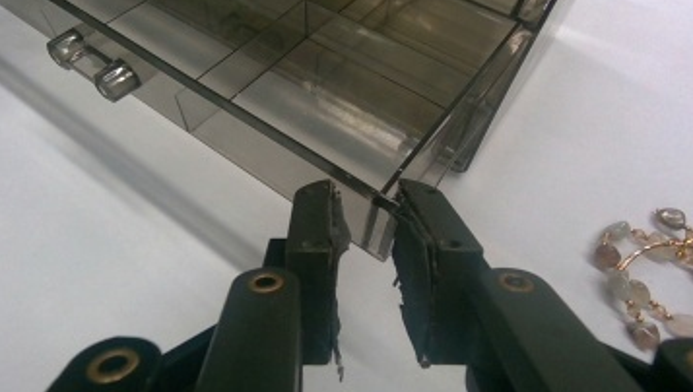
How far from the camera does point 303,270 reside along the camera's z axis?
7.4 centimetres

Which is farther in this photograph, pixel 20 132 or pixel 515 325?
pixel 20 132

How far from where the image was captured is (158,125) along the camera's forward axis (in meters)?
0.189

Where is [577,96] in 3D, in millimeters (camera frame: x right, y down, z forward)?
(121, -53, 225)

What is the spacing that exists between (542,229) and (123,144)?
181 millimetres

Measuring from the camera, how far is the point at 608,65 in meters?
0.243

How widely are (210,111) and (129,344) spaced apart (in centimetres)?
7.4

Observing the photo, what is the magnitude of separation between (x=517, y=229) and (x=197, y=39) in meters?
0.187

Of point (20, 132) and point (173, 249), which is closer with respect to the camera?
point (173, 249)

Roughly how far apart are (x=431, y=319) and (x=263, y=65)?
17.5 cm

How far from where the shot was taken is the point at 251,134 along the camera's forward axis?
0.110 metres

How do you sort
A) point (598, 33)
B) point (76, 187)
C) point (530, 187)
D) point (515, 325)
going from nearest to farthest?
point (515, 325)
point (76, 187)
point (530, 187)
point (598, 33)

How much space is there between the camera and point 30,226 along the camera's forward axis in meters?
0.155

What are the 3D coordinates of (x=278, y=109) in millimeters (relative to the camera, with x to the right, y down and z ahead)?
(-33, -41, 200)

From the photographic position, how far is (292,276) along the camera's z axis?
71mm

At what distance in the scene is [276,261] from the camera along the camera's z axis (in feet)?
0.269

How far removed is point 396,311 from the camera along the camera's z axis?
150 mm
